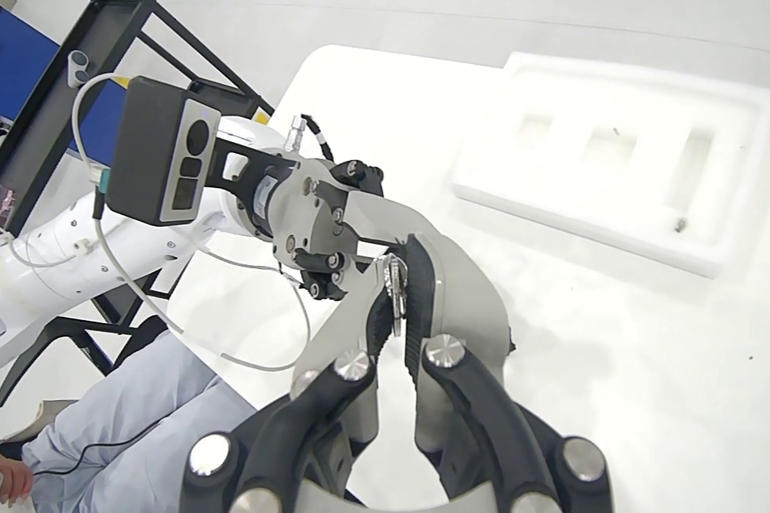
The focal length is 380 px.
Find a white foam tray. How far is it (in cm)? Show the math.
Pixel: (640, 159)
Edges: (495, 104), (753, 188)
Size in the image = √((753 - 495)² + (188 - 104)²) = 271 px
Actual size ≈ 29.9 cm
Distance = focal length × actual size / size in the image = 380 × 29.9 / 271 = 41.9 cm
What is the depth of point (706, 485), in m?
0.32
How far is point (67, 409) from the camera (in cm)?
68.9
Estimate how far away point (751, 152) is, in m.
0.36
